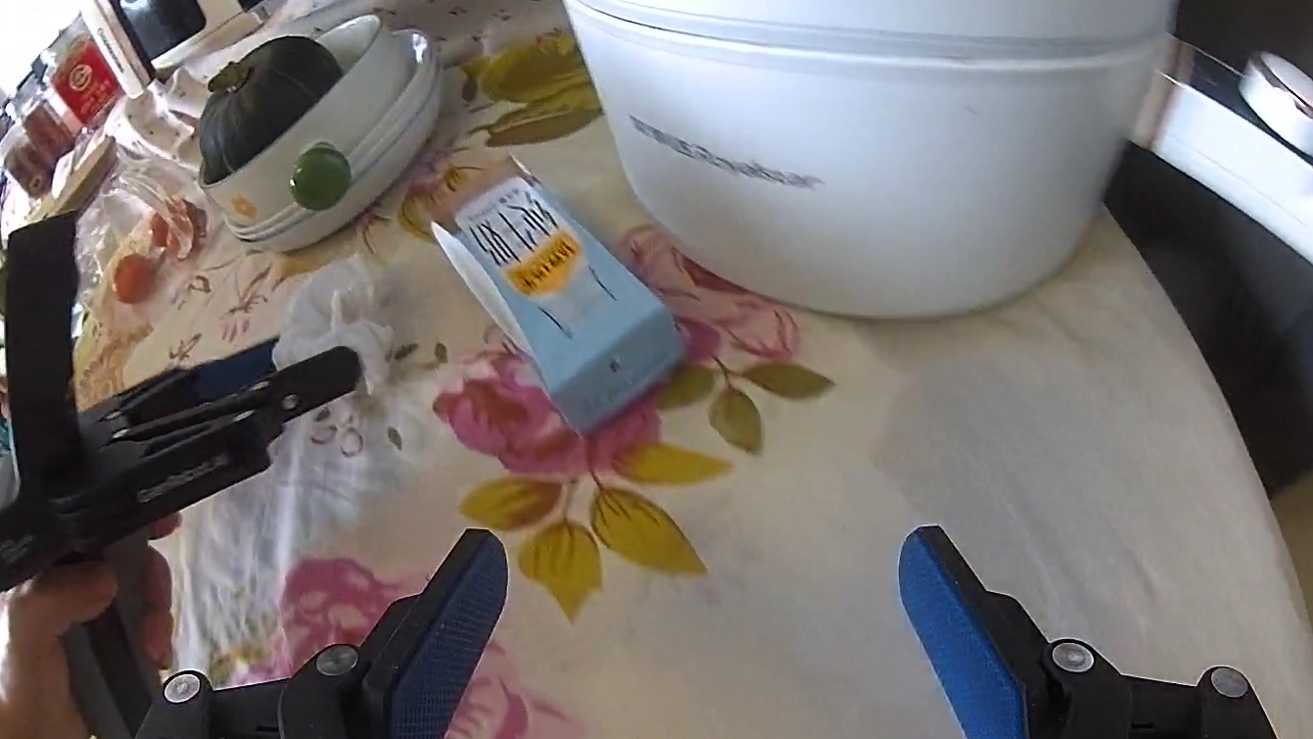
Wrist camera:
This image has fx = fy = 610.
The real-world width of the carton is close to 4 cm.
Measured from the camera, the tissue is 22 cm away.
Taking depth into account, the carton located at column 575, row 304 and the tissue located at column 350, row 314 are 11 cm apart.
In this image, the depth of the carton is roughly 19 cm.
